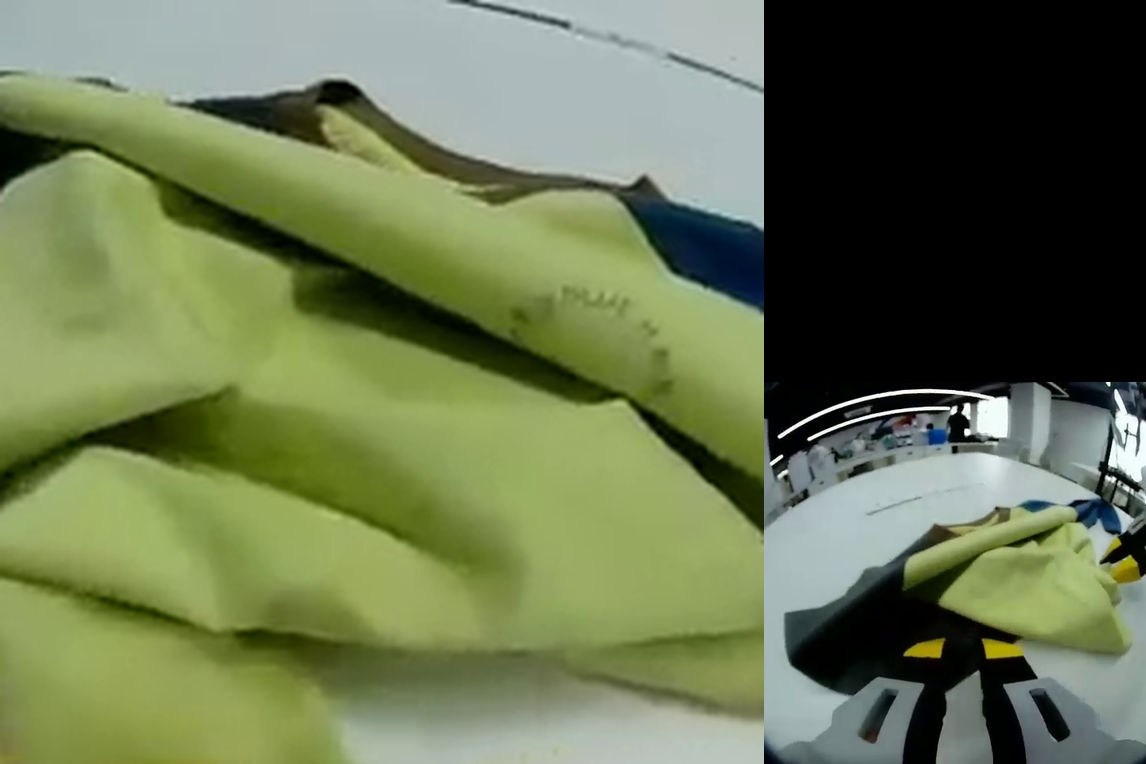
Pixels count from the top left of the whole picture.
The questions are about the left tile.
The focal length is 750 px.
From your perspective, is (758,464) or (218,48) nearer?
(758,464)

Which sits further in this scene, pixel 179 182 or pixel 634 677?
pixel 179 182

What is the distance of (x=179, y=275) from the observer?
0.544ft

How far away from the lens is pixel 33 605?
0.118 meters

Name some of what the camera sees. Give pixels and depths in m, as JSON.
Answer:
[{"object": "table", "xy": [645, 44], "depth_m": 0.336}]

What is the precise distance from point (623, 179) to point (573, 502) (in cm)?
16.3

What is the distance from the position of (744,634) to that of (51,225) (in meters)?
0.191

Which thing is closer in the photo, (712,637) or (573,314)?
(712,637)

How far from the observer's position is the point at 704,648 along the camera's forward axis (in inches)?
4.97

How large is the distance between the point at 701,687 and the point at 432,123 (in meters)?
0.221

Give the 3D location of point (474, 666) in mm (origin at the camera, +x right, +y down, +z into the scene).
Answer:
(18, 53, 134)

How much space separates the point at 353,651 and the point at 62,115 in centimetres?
18.0

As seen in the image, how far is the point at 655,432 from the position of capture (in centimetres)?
14.6

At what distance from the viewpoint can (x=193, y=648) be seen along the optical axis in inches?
4.86

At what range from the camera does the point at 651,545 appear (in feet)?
0.404

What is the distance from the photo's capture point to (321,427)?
138mm

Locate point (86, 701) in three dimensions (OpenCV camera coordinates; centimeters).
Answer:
(-4.9, 5.5, 11.2)

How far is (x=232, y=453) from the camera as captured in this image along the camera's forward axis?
0.143 meters
